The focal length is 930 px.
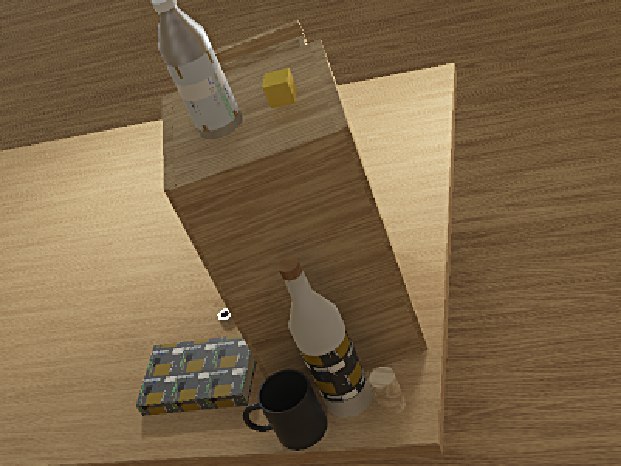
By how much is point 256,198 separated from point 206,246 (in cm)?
10.5

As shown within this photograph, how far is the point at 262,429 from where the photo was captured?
4.727 ft

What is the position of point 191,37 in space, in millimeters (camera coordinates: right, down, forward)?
(-154, -252, 1190)

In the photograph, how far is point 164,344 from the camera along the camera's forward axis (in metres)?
1.647

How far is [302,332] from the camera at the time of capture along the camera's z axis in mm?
1325

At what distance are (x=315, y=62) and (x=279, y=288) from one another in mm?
334

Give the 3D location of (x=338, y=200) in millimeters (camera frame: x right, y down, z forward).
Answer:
(38, -45, 1275)

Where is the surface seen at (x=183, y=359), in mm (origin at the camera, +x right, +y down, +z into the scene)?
(-219, 219, 1604)

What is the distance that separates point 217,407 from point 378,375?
302 millimetres

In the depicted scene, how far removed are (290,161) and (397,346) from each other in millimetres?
401

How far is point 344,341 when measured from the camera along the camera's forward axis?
135.8 centimetres

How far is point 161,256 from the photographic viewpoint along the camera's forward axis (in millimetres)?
1886

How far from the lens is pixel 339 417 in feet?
4.745

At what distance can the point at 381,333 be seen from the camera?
144.8 centimetres

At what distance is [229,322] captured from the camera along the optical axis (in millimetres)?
1676

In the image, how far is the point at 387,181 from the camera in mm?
1834
